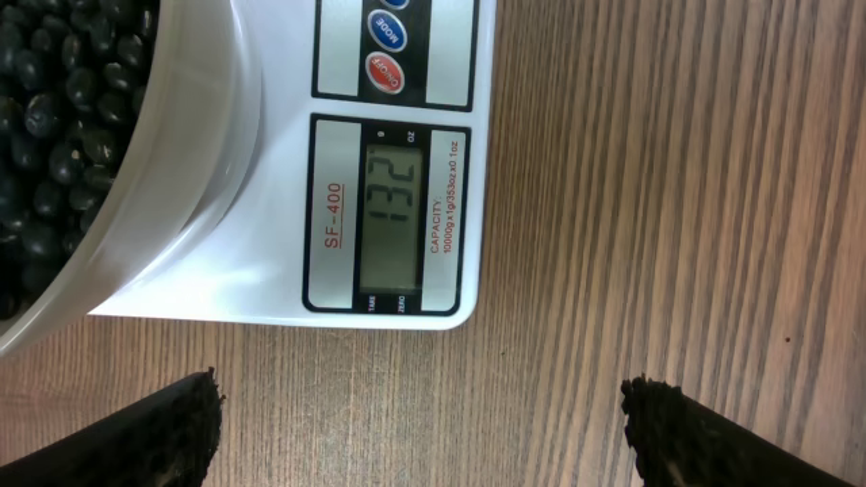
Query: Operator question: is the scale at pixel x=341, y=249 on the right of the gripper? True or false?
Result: false
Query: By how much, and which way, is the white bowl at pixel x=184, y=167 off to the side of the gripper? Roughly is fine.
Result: Laterally, the white bowl at pixel x=184, y=167 lies away from the gripper tips by 5 centimetres to the left.
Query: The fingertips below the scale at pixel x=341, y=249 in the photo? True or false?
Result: True.
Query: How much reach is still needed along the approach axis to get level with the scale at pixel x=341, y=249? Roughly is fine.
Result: For the fingertips to be even with the scale at pixel x=341, y=249, the arm must advance 7 centimetres.
